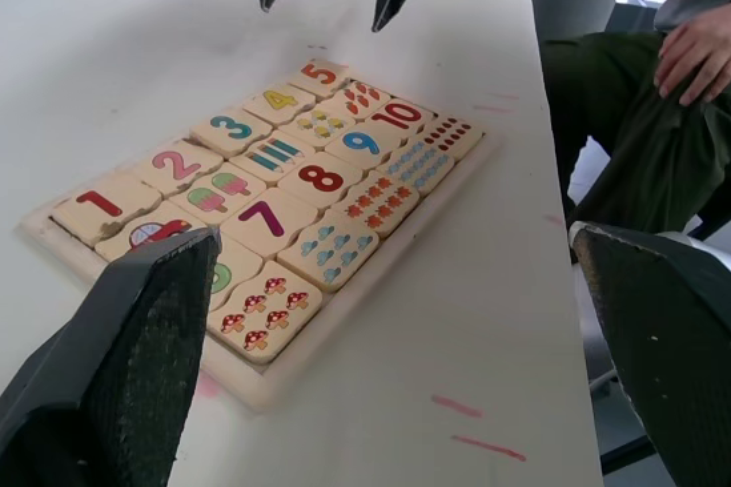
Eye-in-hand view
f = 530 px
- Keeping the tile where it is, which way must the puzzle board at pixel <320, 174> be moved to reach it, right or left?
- left
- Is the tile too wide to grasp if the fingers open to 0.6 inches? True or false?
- true
